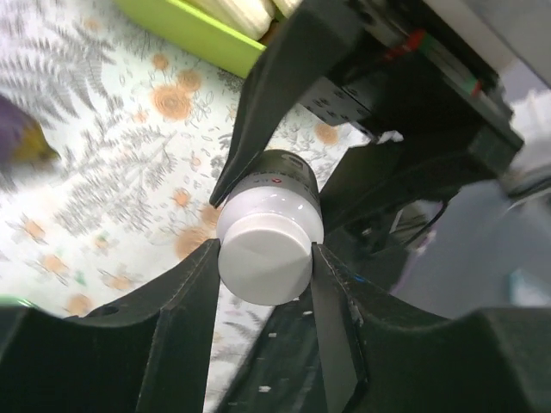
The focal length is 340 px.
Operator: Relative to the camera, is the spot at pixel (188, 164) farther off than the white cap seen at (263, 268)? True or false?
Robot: True
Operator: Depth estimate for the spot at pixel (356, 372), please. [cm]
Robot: About 7.1 centimetres
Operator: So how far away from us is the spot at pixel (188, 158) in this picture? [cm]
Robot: About 37.8 centimetres
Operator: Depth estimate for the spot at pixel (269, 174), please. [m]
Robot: About 0.163 metres
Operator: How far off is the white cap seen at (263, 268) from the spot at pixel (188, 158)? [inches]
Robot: About 10.6 inches
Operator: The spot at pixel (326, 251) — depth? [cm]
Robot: About 12.9 centimetres
